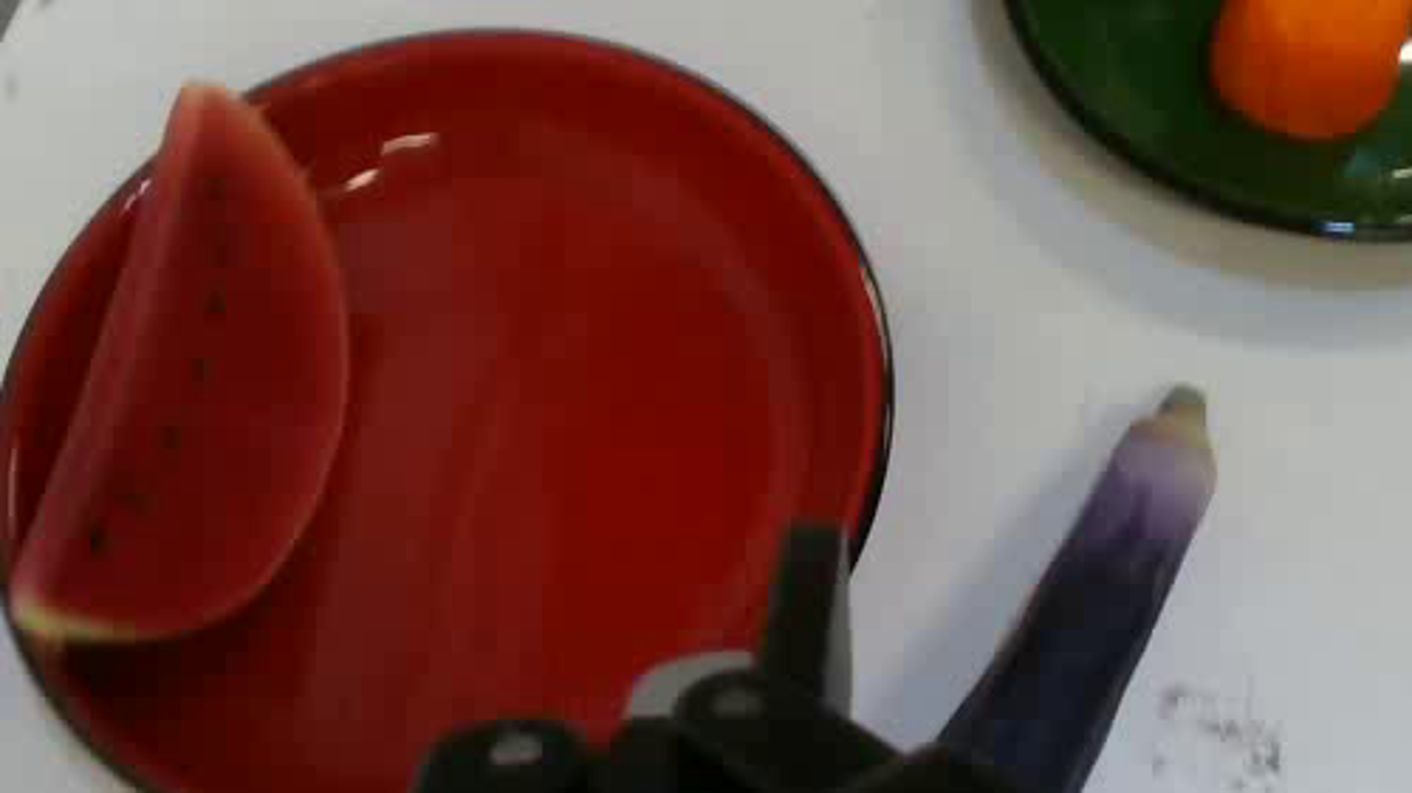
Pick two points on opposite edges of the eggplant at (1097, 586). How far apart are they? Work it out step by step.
Actual span ≈ 3.1 cm
Endpoints: (1052, 560), (1157, 621)
Span in the image = √((1157 - 1052)² + (621 - 560)²) = 121 px
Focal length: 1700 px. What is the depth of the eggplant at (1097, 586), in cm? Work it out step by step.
Distance from the camera = focal length × actual span / span in the image = 1700 × 3.1 / 121 = 43.6 cm
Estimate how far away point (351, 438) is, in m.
0.499
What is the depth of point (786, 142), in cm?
51.5
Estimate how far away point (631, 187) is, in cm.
53.3
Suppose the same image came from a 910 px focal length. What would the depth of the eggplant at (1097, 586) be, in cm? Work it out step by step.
Distance from the camera = focal length × actual span / span in the image = 910 × 3.1 / 121 = 23.3 cm
